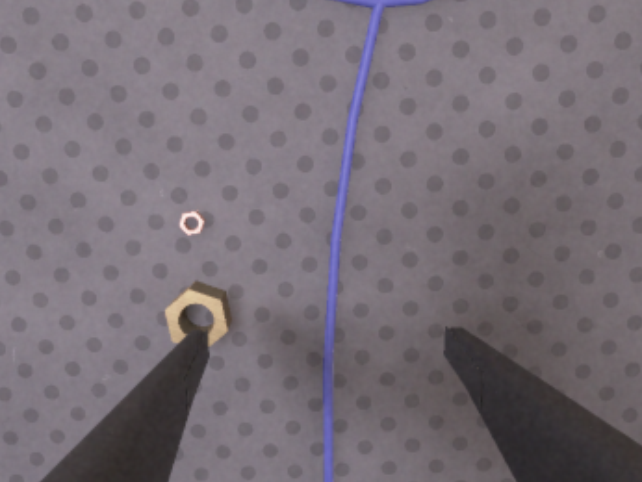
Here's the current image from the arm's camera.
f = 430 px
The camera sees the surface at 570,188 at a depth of 20 cm.
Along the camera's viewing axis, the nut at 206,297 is 19 cm out.
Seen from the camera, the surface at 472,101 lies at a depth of 19 cm.
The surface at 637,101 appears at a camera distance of 20 cm.
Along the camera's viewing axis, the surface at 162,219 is 20 cm out.
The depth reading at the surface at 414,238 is 20 cm.
